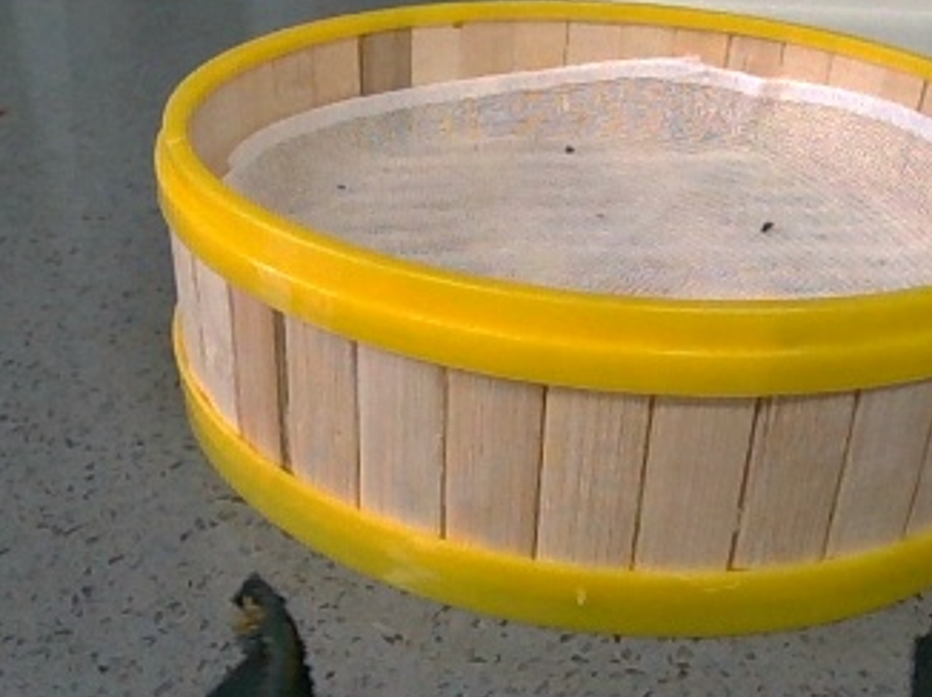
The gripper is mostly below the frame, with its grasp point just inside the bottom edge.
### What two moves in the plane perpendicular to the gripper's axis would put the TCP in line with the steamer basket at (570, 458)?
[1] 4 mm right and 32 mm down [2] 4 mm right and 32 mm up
[1] 4 mm right and 32 mm down

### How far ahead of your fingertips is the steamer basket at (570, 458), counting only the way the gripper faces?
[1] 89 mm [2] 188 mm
[1] 89 mm

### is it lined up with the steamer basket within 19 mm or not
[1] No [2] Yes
[1] No

